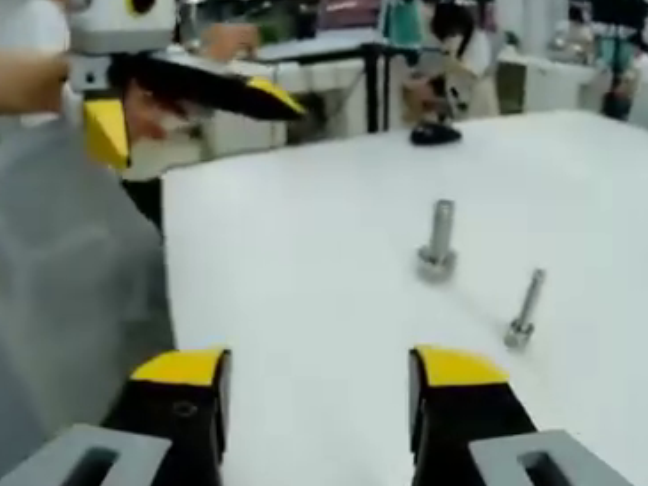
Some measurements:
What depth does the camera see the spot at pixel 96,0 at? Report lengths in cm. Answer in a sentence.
Looking through the camera, the spot at pixel 96,0 is about 19.1 cm away.
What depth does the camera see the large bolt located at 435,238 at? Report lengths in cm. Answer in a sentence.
Looking through the camera, the large bolt located at 435,238 is about 29.4 cm away.
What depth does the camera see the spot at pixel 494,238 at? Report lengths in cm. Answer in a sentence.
Looking through the camera, the spot at pixel 494,238 is about 34.7 cm away.
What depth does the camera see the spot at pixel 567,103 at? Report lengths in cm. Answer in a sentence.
Looking through the camera, the spot at pixel 567,103 is about 225.4 cm away.
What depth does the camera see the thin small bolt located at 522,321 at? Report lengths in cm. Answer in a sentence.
Looking through the camera, the thin small bolt located at 522,321 is about 22.7 cm away.
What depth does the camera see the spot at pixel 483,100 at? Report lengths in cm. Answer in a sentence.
Looking through the camera, the spot at pixel 483,100 is about 205.6 cm away.
